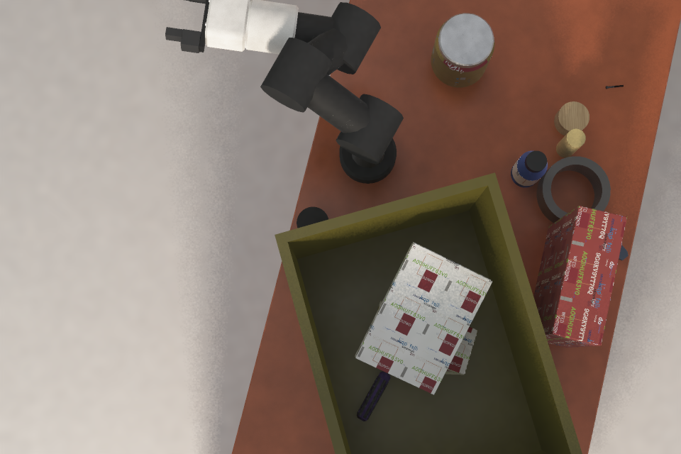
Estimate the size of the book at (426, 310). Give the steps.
Actual size ≈ 17.8 cm
Endpoints: (394, 376), (452, 261)
Size in pixels = √((452 − 394)² + (376 − 261)²) = 129 px
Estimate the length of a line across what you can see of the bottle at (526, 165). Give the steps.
Actual size ≈ 4.2 cm
Endpoints: (519, 158), (539, 178)
Size in pixels = √((539 − 519)² + (178 − 158)²) = 28 px
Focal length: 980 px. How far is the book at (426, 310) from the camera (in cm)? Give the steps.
Distance = focal length × actual size ÷ size in pixels = 980 × 17.8 ÷ 129 = 135.2 cm
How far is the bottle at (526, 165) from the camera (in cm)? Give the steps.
Distance = focal length × actual size ÷ size in pixels = 980 × 4.2 ÷ 28 = 147.0 cm
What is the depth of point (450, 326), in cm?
135.8
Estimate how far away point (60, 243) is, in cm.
214.8
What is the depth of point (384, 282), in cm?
149.0
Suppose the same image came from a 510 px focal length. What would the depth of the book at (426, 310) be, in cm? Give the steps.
Distance = focal length × actual size ÷ size in pixels = 510 × 17.8 ÷ 129 = 70.4 cm
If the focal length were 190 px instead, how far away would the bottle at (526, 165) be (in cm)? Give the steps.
Distance = focal length × actual size ÷ size in pixels = 190 × 4.2 ÷ 28 = 28.5 cm
